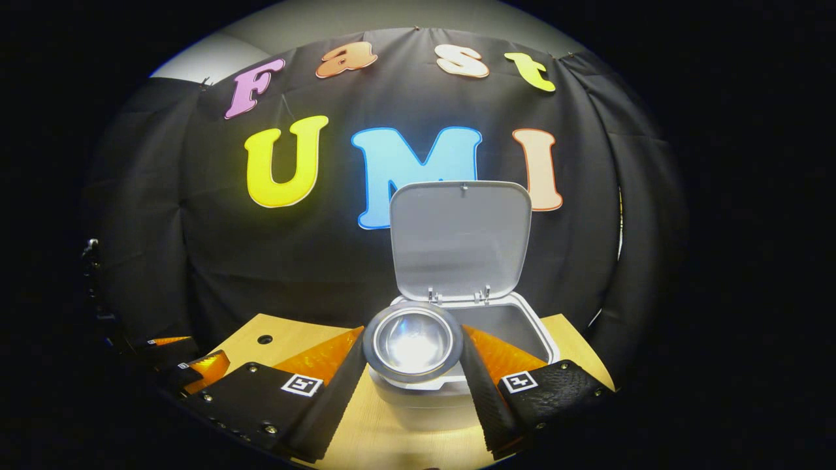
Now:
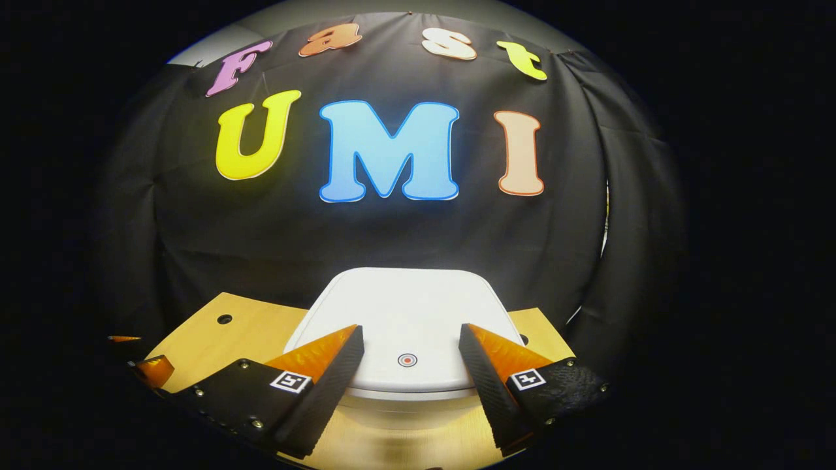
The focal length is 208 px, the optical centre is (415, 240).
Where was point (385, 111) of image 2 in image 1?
[413, 137]
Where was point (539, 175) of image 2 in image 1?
[558, 189]
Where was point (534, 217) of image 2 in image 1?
[555, 229]
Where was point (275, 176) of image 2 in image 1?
[311, 203]
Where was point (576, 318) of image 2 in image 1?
[597, 320]
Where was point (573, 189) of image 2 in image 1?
[588, 200]
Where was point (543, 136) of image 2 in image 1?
[558, 151]
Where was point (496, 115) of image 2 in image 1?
[515, 134]
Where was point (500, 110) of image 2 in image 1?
[518, 128]
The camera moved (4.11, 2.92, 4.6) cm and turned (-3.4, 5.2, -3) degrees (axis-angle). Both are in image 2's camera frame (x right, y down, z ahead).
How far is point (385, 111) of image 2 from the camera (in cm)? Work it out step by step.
Same point in image 1: (413, 137)
Lens distortion: too large to triangulate
Estimated depth ≈ 42.7 cm
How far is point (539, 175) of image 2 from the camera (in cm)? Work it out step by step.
Same point in image 1: (558, 189)
Lens distortion: too large to triangulate
Estimated depth ≈ 51.8 cm
